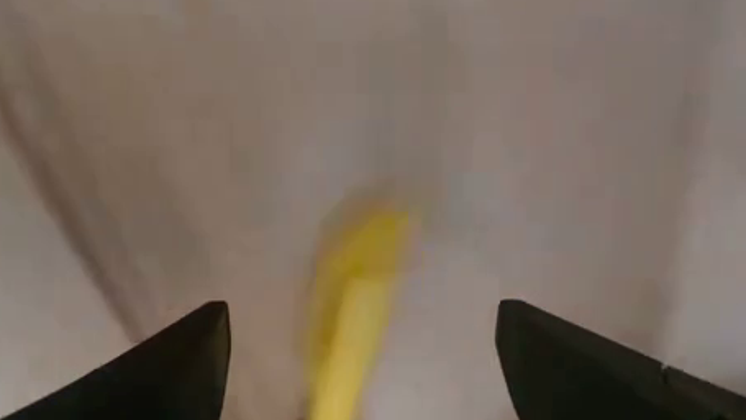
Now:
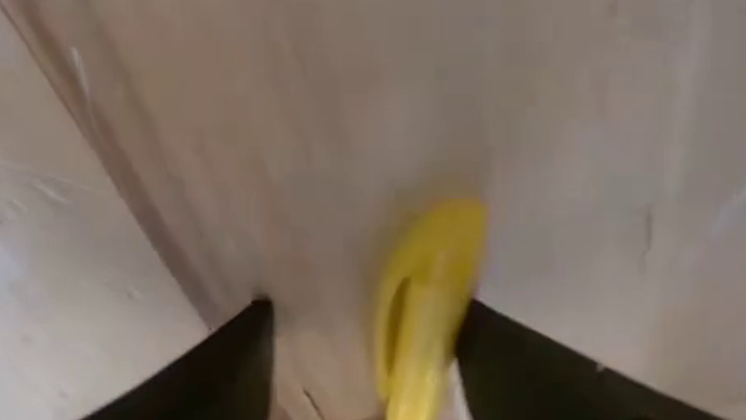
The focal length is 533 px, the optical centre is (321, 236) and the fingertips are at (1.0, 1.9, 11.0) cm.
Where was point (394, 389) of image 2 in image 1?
[323, 388]
